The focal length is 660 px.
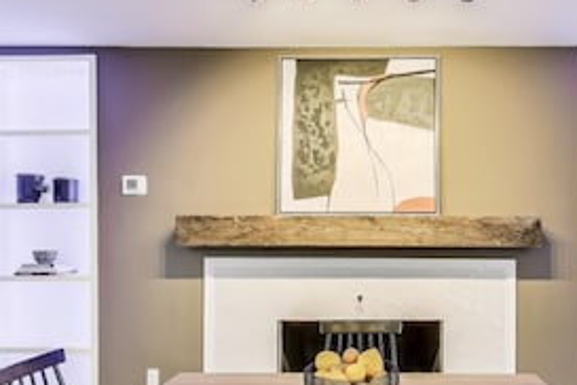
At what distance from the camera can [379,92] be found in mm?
4001

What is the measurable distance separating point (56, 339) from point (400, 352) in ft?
7.03

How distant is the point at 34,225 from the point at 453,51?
2807 mm

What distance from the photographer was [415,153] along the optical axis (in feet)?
13.0

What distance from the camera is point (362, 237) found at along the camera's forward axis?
3.79 metres

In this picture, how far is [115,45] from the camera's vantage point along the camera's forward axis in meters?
4.15

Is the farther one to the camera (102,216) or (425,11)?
(102,216)

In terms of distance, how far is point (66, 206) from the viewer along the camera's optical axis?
4108 millimetres

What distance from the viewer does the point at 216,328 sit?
13.0ft

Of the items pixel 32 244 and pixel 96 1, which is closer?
pixel 96 1

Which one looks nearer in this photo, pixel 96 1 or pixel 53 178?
pixel 96 1

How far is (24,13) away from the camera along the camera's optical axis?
3.58m

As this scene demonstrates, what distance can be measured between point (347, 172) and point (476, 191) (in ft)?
2.57

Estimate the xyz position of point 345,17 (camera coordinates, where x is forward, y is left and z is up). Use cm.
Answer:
(351, -31, 89)

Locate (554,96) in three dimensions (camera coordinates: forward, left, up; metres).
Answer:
(3.92, -1.60, 0.57)

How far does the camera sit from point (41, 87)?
4357 mm

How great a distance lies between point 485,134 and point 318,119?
3.30 ft

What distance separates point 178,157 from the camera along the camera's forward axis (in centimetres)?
410

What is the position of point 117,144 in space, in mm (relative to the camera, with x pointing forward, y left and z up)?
(4139, 1024, 276)

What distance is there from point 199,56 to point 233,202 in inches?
35.5

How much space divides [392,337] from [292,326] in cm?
143
